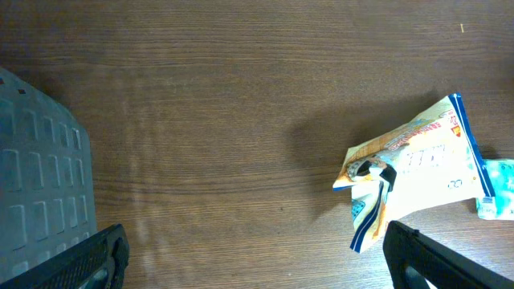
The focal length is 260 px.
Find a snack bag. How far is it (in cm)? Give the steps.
Pixel: (413, 171)
Edge pixels: (351, 196), (475, 144)
Apparent size = √((475 − 351)² + (196 − 144)²) = 134 px
Real size ≈ 16.8 cm
Distance from the camera = focal length × real size / apparent size = 260 × 16.8 / 134 = 32.6 cm
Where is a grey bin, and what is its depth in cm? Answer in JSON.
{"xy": [46, 201], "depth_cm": 21.4}
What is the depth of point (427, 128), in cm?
28.8
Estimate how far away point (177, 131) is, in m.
0.323
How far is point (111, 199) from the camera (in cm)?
30.7
